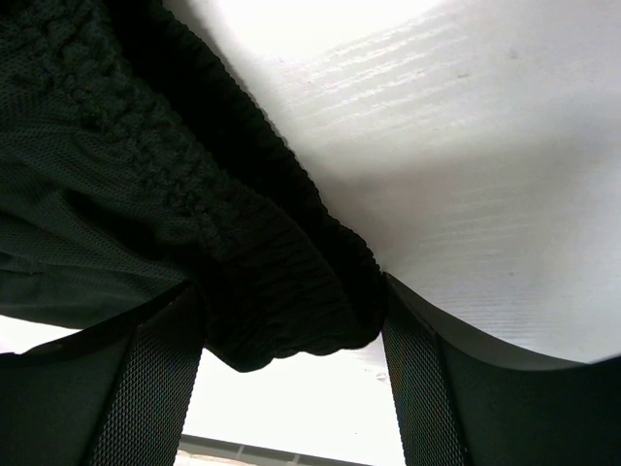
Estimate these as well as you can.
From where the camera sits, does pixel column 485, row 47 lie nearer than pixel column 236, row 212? yep
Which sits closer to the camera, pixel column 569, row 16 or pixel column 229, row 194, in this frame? pixel column 569, row 16
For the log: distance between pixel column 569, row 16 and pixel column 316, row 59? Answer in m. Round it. 0.06 metres
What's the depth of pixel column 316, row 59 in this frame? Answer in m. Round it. 0.10 metres
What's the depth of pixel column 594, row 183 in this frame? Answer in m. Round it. 0.10 metres
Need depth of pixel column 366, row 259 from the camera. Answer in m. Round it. 0.14 metres
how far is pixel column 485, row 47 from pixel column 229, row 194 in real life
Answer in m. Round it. 0.08 metres
